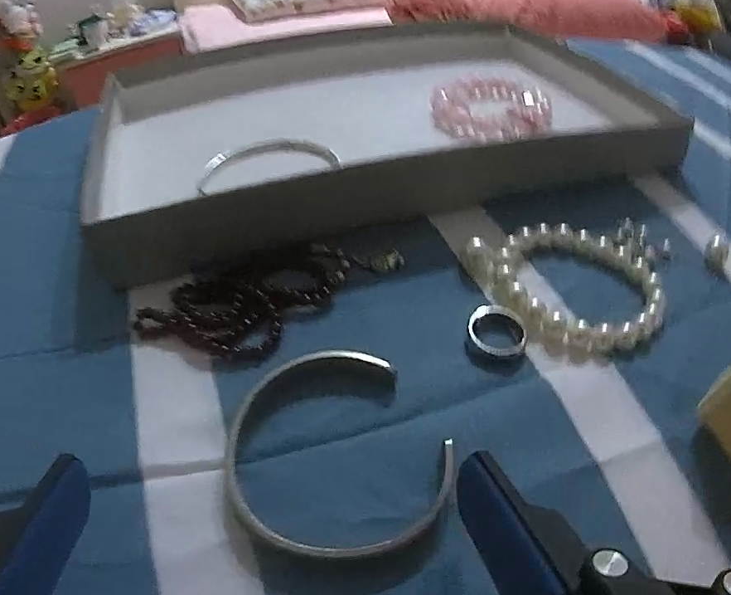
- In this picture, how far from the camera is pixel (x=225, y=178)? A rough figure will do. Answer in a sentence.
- Relative to the camera, pixel (x=225, y=178) sits at a depth of 25 cm.
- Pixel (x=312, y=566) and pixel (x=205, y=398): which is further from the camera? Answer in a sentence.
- Looking at pixel (x=312, y=566) and pixel (x=205, y=398), the one further back is pixel (x=205, y=398).
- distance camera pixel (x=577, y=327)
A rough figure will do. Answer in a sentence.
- Along the camera's viewing axis, pixel (x=577, y=327) is 17 cm out.
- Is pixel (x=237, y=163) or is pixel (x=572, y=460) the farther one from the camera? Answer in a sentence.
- Of pixel (x=237, y=163) and pixel (x=572, y=460), the one farther from the camera is pixel (x=237, y=163).
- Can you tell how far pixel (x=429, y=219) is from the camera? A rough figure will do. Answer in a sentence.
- The scene depth at pixel (x=429, y=219) is 22 cm.
